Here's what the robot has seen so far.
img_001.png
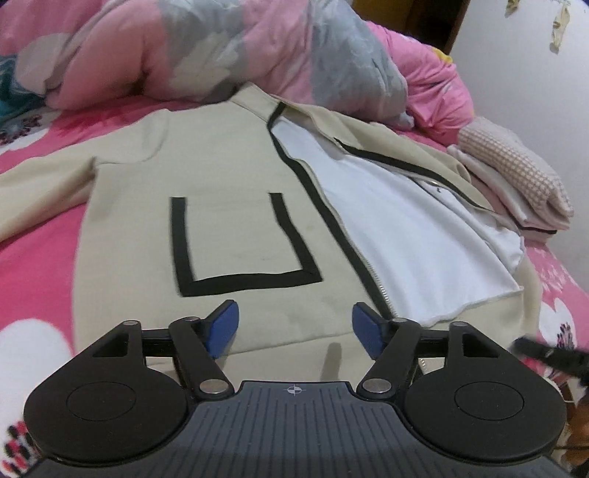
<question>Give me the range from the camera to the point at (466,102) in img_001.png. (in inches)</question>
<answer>24.8</answer>
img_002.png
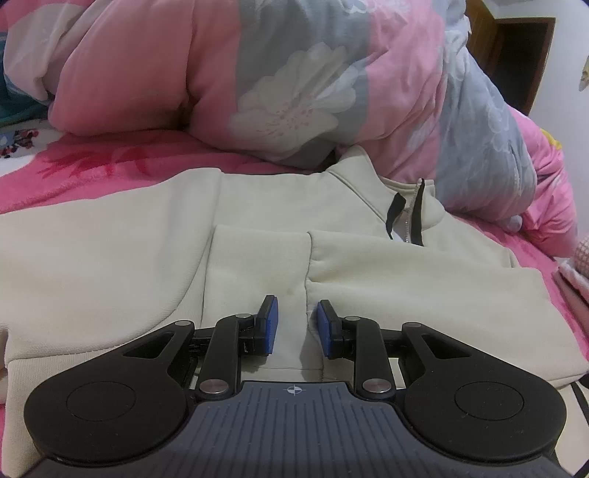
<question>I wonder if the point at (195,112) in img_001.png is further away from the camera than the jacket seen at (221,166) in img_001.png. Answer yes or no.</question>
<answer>Yes</answer>
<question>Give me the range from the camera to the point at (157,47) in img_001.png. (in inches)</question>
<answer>11.4</answer>
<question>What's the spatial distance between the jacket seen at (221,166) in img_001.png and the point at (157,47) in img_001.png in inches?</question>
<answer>9.0</answer>
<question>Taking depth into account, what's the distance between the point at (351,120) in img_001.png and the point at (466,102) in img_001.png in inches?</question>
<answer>19.9</answer>
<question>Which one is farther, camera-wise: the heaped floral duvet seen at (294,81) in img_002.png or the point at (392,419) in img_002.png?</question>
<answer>heaped floral duvet seen at (294,81) in img_002.png</answer>
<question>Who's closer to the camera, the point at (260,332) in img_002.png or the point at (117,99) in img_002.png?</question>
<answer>point at (260,332) in img_002.png</answer>
